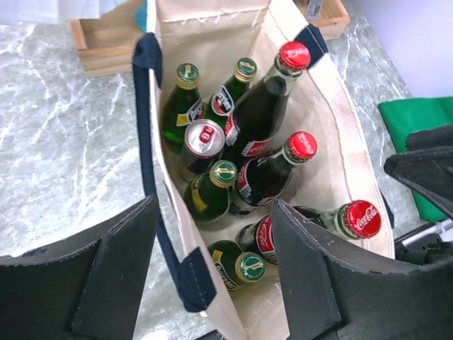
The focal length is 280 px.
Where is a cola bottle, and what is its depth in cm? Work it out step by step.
Position in the image: (255, 120)
Endpoints: (248, 90), (283, 116)
Size in pixels = sqrt((283 - 248)^2 + (116 - 90)^2) = 44 px
Real size: about 4.7 cm
Depth = focal length * real size / size in pixels = 280 * 4.7 / 44 = 29.9 cm
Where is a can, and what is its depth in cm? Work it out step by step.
Position in the image: (203, 136)
Endpoints: (183, 147), (221, 154)
Size in pixels = sqrt((221 - 183)^2 + (154 - 147)^2) = 39 px
Real size: about 4.9 cm
Depth = focal length * real size / size in pixels = 280 * 4.9 / 39 = 35.2 cm
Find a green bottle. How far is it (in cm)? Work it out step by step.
Position in the image: (182, 108)
Endpoints: (166, 102), (203, 115)
Size in pixels = sqrt((203 - 166)^2 + (115 - 102)^2) = 39 px
Real size: about 5.3 cm
Depth = focal length * real size / size in pixels = 280 * 5.3 / 39 = 38.1 cm
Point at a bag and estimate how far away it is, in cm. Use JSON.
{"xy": [208, 35], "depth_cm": 31.9}
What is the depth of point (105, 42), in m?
0.515
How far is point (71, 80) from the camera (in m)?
0.484
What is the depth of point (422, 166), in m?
0.170
